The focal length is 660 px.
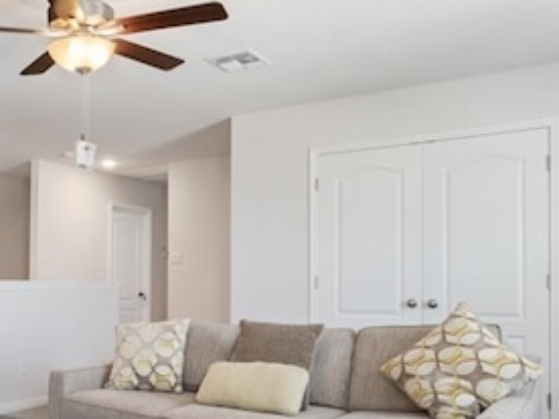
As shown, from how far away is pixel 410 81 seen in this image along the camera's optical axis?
473 centimetres

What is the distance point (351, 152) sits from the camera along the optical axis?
16.4ft

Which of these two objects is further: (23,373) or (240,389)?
(23,373)

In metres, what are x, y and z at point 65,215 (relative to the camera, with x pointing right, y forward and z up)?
(-2.39, 7.08, -0.06)

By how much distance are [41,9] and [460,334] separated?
2526 millimetres

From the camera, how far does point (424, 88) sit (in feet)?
15.8

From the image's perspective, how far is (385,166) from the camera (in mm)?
4892

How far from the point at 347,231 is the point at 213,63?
5.29ft

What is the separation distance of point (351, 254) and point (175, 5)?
7.71 ft

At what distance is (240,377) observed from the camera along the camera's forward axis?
3211 millimetres

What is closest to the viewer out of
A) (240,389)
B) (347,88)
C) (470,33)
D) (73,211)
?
(240,389)

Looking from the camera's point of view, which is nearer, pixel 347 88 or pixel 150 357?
pixel 150 357

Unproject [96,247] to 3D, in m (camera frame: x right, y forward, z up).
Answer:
(-2.14, 7.42, -0.44)

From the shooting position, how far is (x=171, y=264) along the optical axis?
6982 mm

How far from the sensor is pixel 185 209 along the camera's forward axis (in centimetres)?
696

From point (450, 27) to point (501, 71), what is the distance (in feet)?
3.09

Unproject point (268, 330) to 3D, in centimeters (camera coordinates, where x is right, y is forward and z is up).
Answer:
(-7, 352, -66)

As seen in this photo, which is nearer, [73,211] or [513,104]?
[513,104]

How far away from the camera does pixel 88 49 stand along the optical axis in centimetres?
283

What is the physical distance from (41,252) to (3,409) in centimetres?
224

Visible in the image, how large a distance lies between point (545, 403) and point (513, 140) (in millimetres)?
1669

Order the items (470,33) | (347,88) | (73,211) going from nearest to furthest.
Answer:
(470,33) → (347,88) → (73,211)

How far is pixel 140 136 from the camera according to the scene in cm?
593
